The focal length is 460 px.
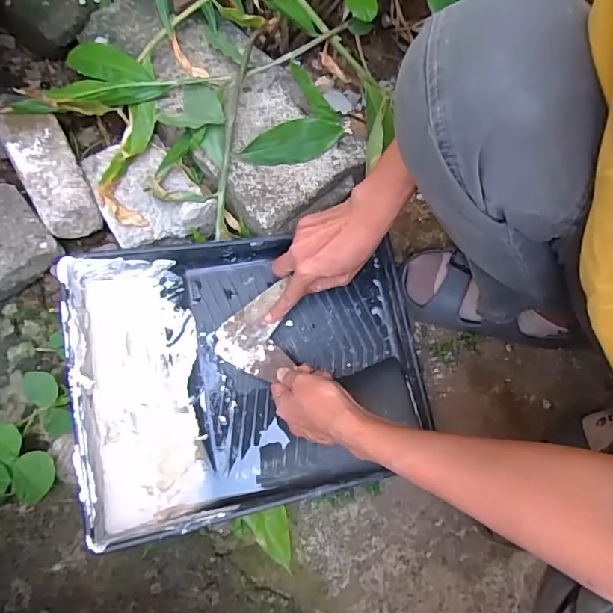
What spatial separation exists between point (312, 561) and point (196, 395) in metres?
0.217

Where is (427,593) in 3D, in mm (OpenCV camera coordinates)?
(131, 307, 489)

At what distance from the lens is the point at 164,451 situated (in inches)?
19.43

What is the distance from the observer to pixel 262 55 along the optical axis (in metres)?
0.605

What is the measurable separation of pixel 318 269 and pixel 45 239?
1.088ft

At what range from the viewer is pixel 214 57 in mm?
599

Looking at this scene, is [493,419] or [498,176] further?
[493,419]

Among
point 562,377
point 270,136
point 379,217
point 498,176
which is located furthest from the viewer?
point 562,377

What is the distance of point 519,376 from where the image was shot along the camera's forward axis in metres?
0.580

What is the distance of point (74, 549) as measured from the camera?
18.86 inches

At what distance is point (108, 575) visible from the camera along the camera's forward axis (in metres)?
0.471

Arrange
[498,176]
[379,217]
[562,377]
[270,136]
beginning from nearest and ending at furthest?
[498,176], [379,217], [270,136], [562,377]

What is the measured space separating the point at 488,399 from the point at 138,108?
0.552m

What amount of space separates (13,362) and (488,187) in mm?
537

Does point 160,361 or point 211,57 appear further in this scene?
point 211,57

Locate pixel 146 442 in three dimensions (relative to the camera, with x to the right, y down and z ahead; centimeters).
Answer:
(-16.7, 14.3, 49.4)

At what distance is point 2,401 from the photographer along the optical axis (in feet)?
1.733

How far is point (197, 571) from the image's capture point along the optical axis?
0.475 meters

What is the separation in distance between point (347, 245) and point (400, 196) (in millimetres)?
68

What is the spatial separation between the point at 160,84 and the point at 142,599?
563 millimetres

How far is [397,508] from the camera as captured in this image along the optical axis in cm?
51.9

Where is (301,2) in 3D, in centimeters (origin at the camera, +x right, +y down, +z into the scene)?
(-0.5, -34.5, 53.0)

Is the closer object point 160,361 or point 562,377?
point 160,361
